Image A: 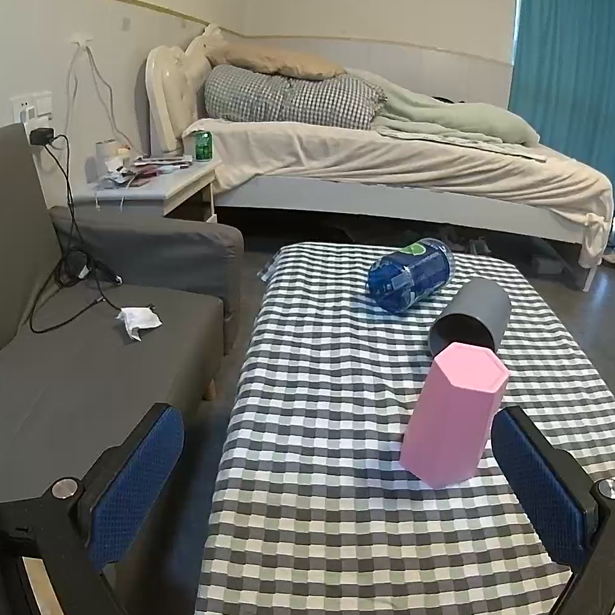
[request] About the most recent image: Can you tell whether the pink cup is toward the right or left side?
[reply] Right.
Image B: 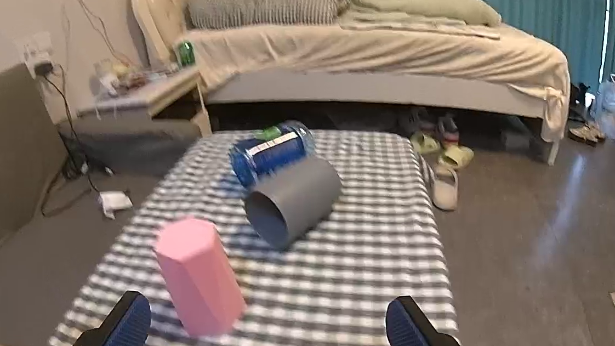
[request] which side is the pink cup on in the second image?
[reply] Left.
